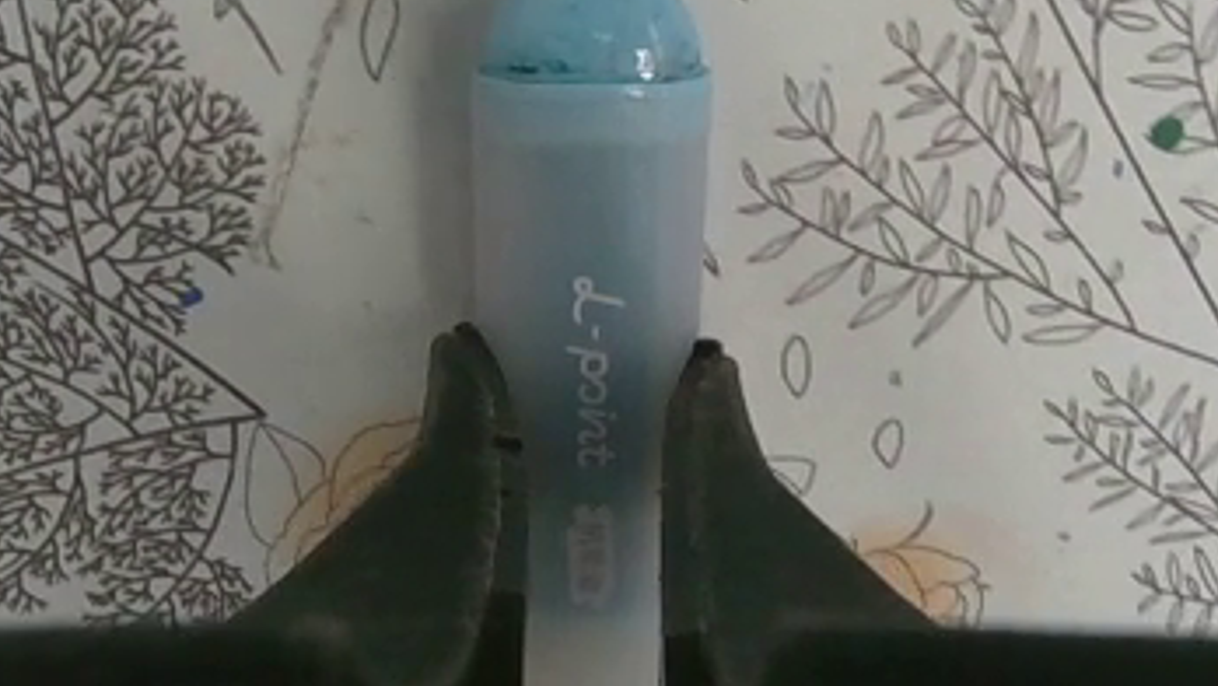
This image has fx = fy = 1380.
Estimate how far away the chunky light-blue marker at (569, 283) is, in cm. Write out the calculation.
Actual span: about 2.3 cm
Edge pixels: (474, 283), (701, 283)
Span in the image = 701 - 474 = 227 px
Distance from the camera = focal length * actual span / span in the image = 1380 * 2.3 / 227 = 14.0 cm
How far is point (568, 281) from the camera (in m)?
0.14
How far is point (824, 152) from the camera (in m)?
0.15
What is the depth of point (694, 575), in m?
0.09
